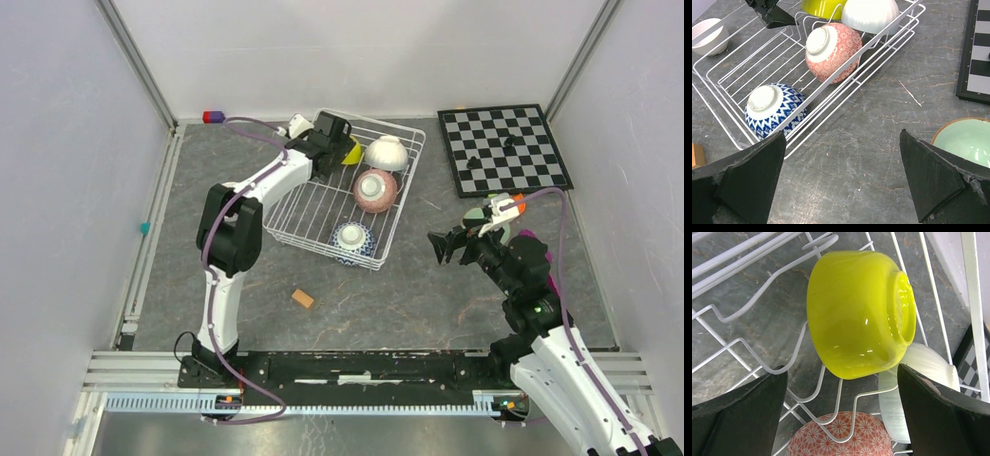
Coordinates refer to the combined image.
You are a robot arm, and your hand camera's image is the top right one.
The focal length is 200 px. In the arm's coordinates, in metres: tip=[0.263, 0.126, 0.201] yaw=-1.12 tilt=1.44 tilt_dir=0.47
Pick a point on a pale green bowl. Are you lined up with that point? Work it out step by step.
Pale green bowl: pixel (985, 147)
Where the gripper would land if lowered straight down: (865, 186)
Offset right in the picture ≈ 0.168 m
Offset up in the picture ≈ 0.037 m
Picture right, in the arm's axes = (cos(yaw), sin(yaw)) = (cos(-1.12), sin(-1.12)) = (0.436, -0.900)
Picture up, in the arm's axes = (-sin(yaw), cos(yaw)) = (0.900, 0.436)
Move = offset right * picture right + offset up * picture up = 0.168 * (0.436, -0.900) + 0.037 * (0.900, 0.436) = (0.107, -0.135) m
Target = tip + move = (0.263, 0.126) + (0.107, -0.135) = (0.370, -0.009) m
Length of the move = sqrt(0.107^2 + (-0.135)^2) = 0.172 m
Lined up (within 0.02 m)? 0.172 >= 0.02, so no
